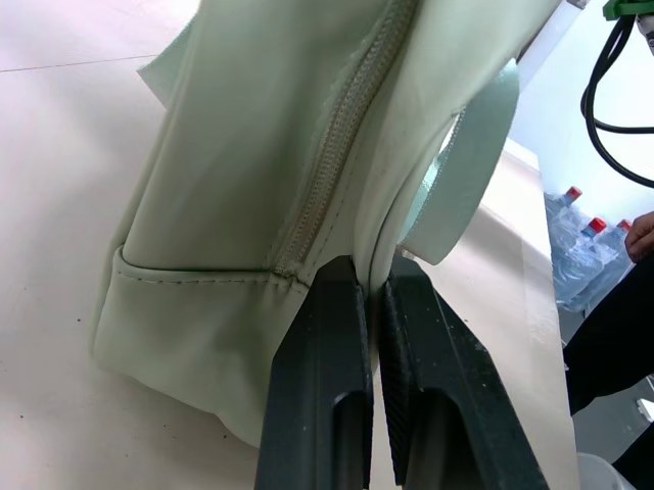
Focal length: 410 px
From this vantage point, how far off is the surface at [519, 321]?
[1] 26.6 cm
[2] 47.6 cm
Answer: [1]
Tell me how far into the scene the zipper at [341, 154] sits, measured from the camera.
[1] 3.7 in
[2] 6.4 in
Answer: [1]
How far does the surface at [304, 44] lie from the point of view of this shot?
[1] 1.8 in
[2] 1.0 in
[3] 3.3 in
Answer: [3]
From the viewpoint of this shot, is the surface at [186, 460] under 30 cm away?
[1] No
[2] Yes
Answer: [2]
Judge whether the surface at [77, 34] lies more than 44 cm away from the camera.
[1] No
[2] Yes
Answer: [1]
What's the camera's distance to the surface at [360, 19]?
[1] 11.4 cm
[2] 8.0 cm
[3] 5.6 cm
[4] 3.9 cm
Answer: [2]
